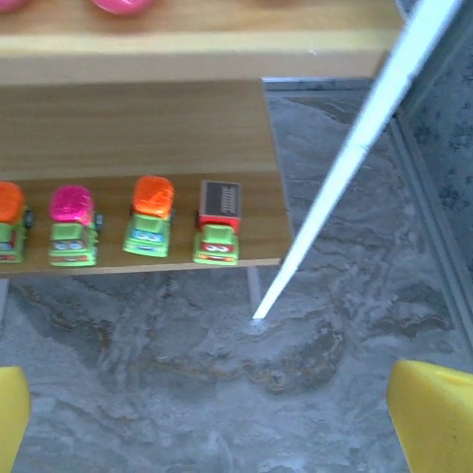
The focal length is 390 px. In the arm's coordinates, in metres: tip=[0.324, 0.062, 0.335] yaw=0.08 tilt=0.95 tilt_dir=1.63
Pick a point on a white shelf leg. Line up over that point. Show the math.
White shelf leg: at (432, 17)
Going straight down, the gripper lands at: (199, 434)
Gap right in the image ≈ 0.068 m
Gap up in the image ≈ 0.098 m
Image right, in the arm's axes = (cos(yaw), sin(yaw)) = (cos(0.08), sin(0.08)) = (0.997, 0.080)
Image up, in the arm's axes = (-sin(yaw), cos(yaw)) = (-0.080, 0.997)
Move = gap right * image right + gap up * image up = 0.068 * (0.997, 0.080) + 0.098 * (-0.080, 0.997) = (0.060, 0.103) m
Target = tip + move = (0.324, 0.062) + (0.060, 0.103) = (0.384, 0.165) m
Length of the move = sqrt(0.060^2 + 0.103^2) = 0.119 m
Lined up already (within 0.02 m)? 0.119 >= 0.02, so no
